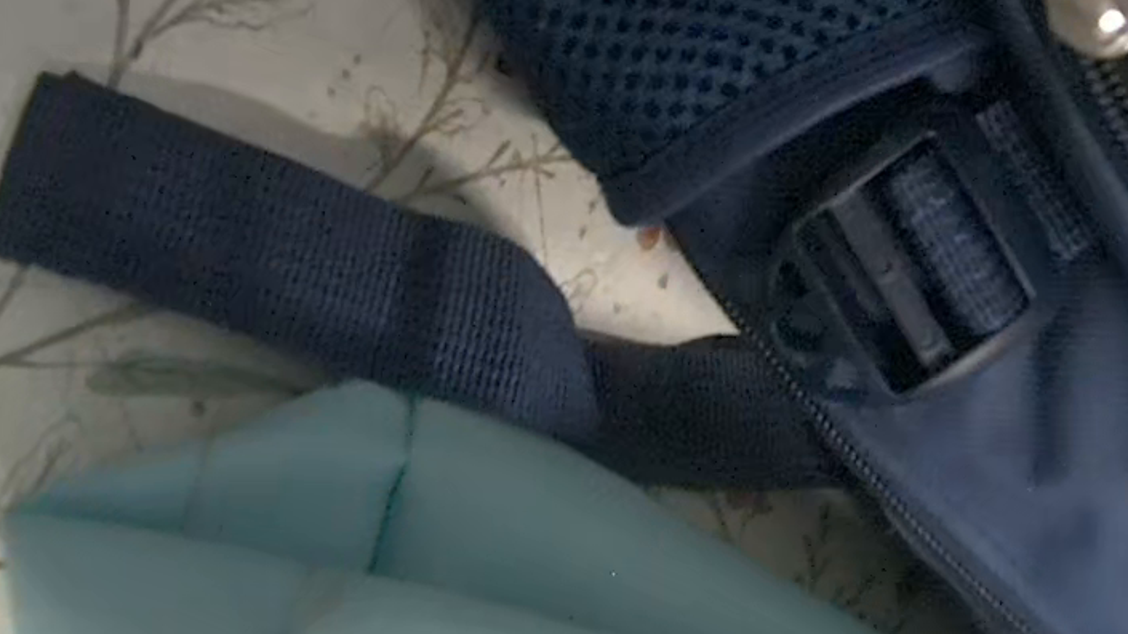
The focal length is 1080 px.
Is the strap buckle at pixel (919, 269) more than 0.02 metres in width?
Yes
left or right: which way should the strap buckle at pixel (919, 269) move to be centred horizontally in the shot?
left
